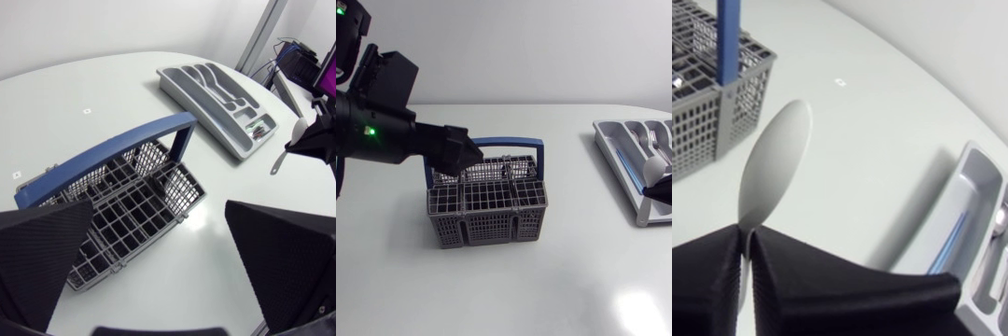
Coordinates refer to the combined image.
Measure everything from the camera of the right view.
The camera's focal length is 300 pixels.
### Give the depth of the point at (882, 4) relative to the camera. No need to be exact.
0.67 m

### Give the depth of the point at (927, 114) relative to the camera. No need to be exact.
0.58 m

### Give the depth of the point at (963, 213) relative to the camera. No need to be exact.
0.45 m

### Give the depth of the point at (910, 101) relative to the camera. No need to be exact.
0.58 m

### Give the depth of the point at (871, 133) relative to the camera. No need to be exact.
0.49 m

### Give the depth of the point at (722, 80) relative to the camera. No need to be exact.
0.27 m

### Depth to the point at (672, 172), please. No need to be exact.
0.29 m

